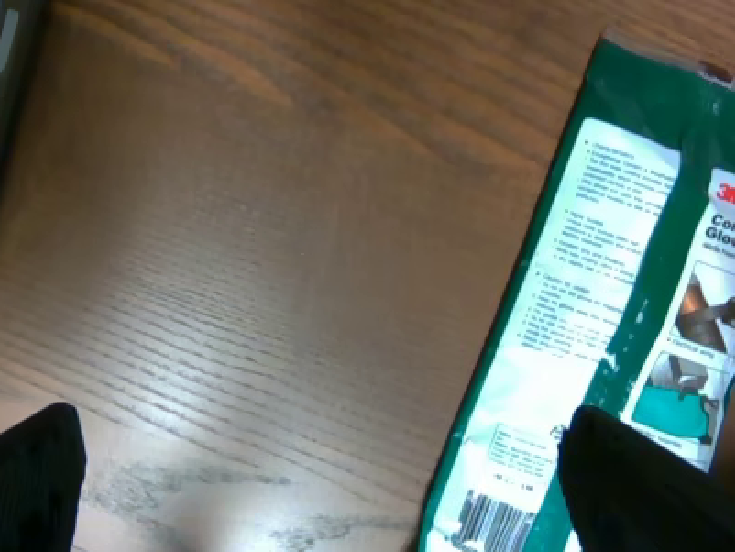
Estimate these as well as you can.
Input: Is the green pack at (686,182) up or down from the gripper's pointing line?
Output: Down
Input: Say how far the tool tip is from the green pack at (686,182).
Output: Approx. 27.3 centimeters
